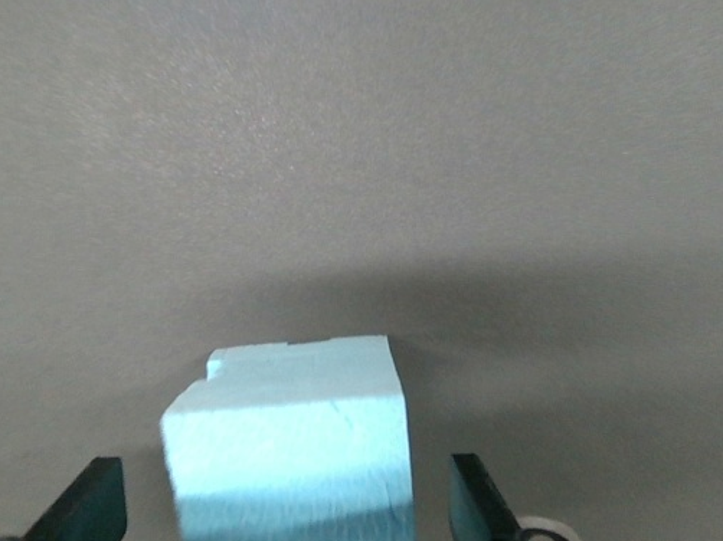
[INFO] range to the block at x=285, y=446 from gripper tips: 4.5 centimeters
